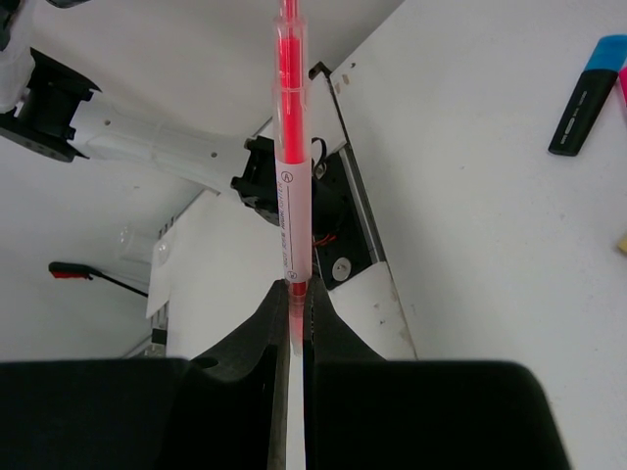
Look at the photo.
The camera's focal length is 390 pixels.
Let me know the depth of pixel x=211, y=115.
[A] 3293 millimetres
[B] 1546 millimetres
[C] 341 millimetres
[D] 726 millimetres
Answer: D
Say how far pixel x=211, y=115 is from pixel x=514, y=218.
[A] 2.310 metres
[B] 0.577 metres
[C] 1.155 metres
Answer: B
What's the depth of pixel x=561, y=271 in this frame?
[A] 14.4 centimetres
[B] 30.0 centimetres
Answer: B
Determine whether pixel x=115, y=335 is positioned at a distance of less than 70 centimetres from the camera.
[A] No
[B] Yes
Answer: A
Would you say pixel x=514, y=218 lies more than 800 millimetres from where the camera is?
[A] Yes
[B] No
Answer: B
